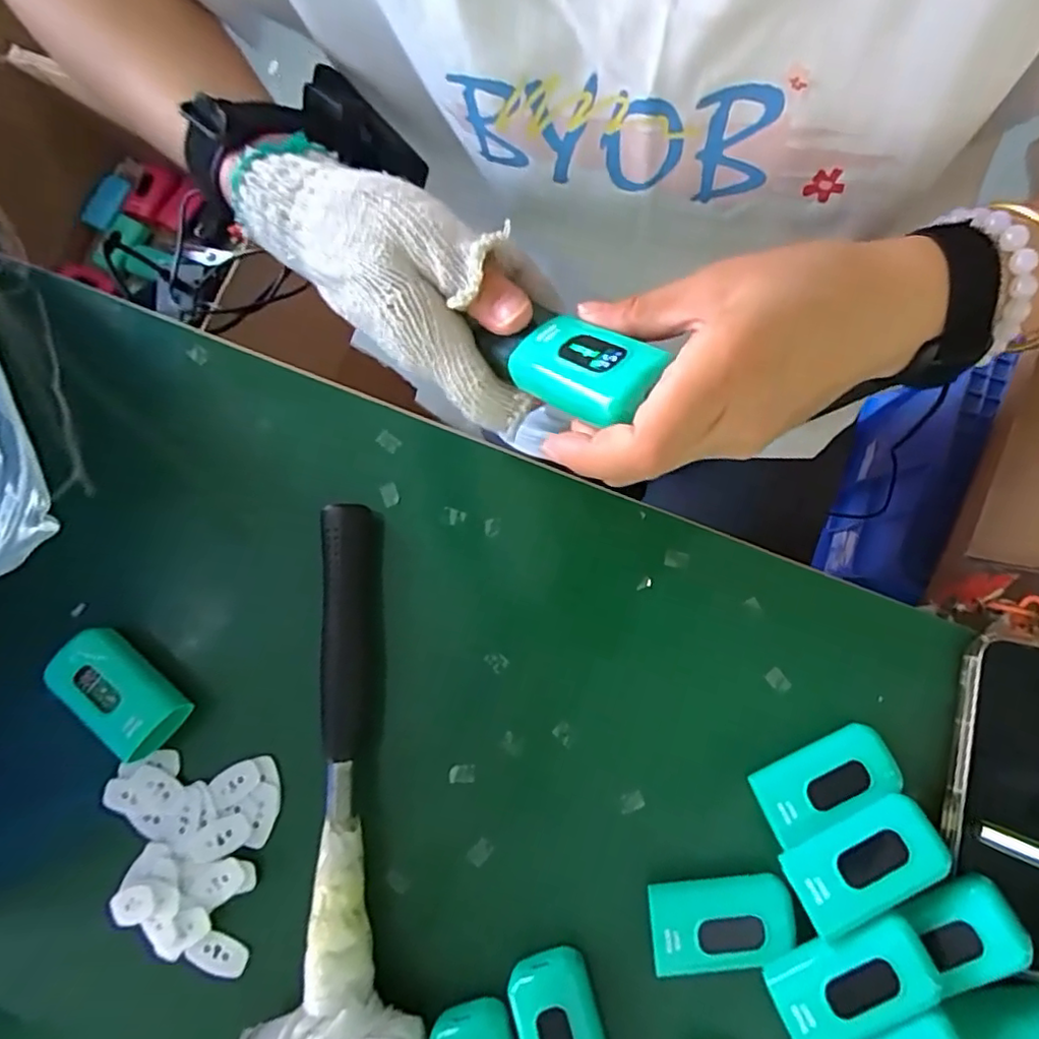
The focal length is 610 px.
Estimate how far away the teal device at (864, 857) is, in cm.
26.8
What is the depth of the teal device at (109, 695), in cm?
30.9
